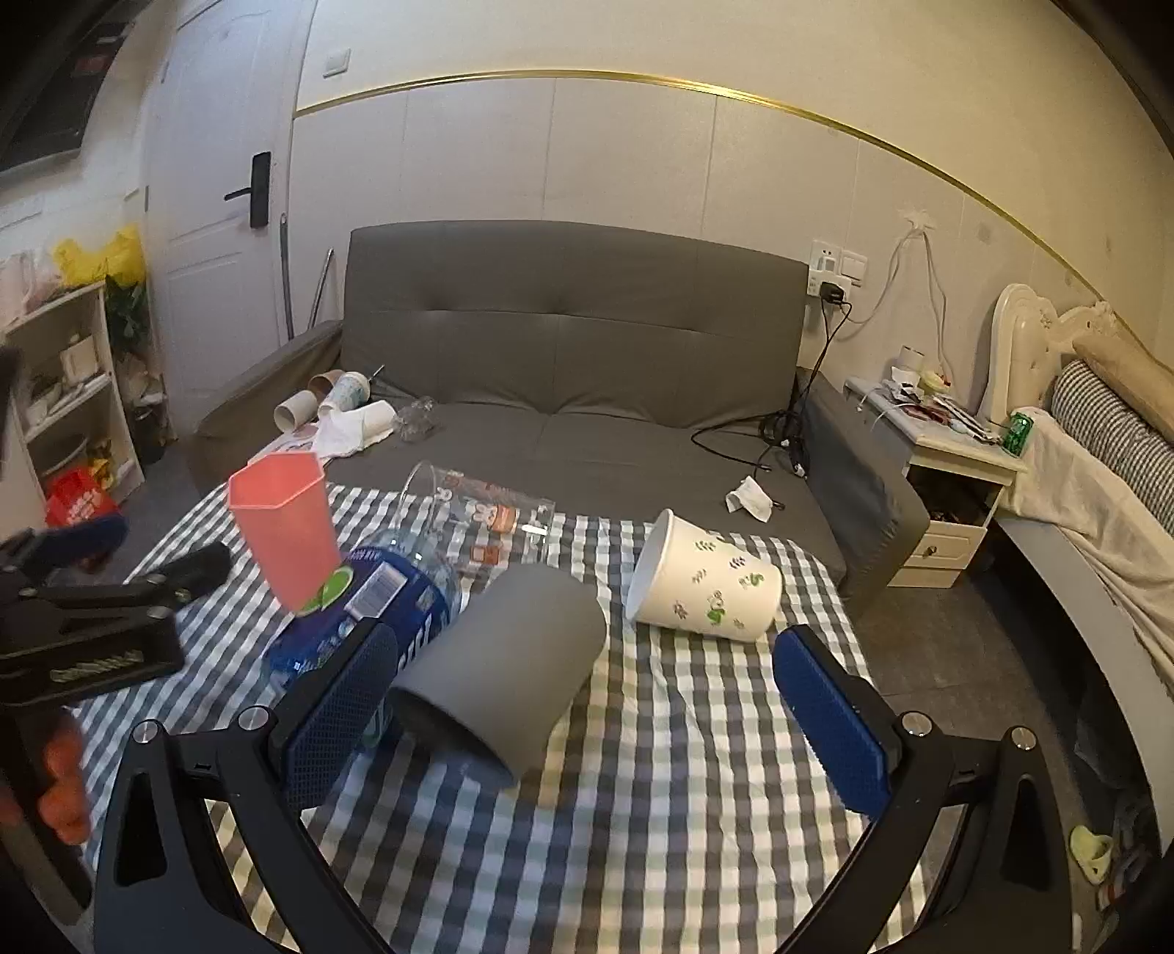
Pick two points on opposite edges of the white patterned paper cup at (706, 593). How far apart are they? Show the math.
True span ≈ 5.7 cm
Edges: (694, 632), (725, 540)
Span in the image = √((725 − 694)² + (632 − 540)²) = 97 px
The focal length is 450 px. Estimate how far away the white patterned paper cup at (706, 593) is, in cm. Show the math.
Depth = focal length × true span / span in the image = 450 × 5.7 / 97 = 26.4 cm
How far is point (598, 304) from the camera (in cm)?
96.6
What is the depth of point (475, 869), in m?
0.144
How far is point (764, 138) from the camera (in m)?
0.796
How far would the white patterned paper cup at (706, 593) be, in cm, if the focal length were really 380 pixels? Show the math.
Depth = focal length × true span / span in the image = 380 × 5.7 / 97 = 22.3 cm
